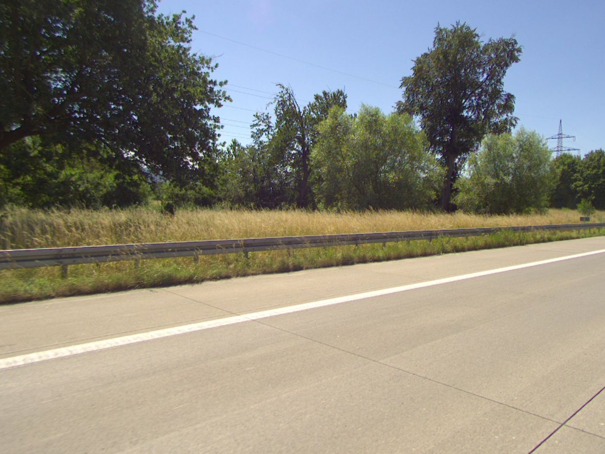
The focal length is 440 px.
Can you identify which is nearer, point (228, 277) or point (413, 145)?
point (228, 277)

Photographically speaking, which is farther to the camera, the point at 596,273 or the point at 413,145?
the point at 413,145

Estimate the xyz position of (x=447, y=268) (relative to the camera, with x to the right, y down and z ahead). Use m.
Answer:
(3.55, 0.96, 11.06)

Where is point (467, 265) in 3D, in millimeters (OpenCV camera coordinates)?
(4223, 949, 11530)

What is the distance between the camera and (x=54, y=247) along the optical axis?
7.73m

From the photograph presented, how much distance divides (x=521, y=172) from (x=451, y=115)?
44.0ft

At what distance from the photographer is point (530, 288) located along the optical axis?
329 inches

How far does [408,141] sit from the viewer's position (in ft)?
108

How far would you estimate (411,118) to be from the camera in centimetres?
3445

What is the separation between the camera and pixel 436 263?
39.6ft

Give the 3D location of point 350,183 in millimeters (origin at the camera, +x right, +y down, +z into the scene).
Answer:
(3686, -3221, 34021)

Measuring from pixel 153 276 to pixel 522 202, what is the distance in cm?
3702

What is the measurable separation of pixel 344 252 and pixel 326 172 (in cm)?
2331

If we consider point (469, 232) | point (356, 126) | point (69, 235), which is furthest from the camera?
point (356, 126)

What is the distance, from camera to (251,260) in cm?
1058

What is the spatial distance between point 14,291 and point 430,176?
32.9m

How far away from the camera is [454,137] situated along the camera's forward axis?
51695 millimetres

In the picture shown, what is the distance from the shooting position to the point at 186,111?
49.8 ft

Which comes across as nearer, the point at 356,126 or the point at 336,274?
the point at 336,274

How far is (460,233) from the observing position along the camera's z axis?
1707 centimetres

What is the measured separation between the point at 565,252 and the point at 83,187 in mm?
38856

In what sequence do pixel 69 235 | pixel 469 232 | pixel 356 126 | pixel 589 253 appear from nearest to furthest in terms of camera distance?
pixel 69 235, pixel 589 253, pixel 469 232, pixel 356 126

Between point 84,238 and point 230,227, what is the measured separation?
371 centimetres
